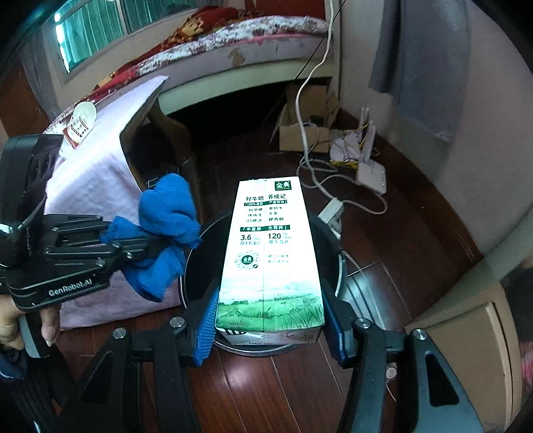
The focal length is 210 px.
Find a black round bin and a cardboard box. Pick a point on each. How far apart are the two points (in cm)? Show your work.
Black round bin: pixel (204, 259), depth ≈ 34.2 cm
Cardboard box: pixel (270, 293), depth ≈ 10.0 cm
Difference in the image plane ≈ 11.4 cm
Depth difference = 34.2 - 10.0 = 24.2 cm
Total distance = √(difference in the image plane² + depth difference²) = √(11.4² + 24.2²) = 26.8 cm
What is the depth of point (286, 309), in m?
0.09
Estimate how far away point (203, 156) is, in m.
0.85
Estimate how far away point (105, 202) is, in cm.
20.5
